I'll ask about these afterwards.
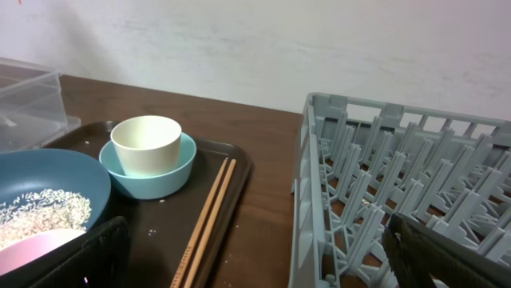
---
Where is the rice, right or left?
Left.
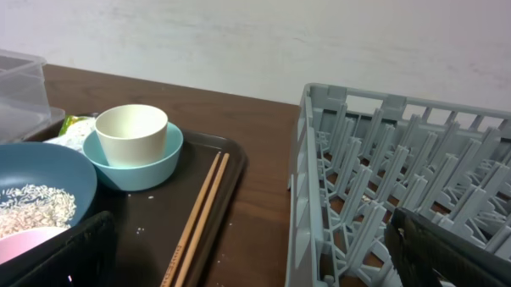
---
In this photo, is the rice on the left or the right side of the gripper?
Left.
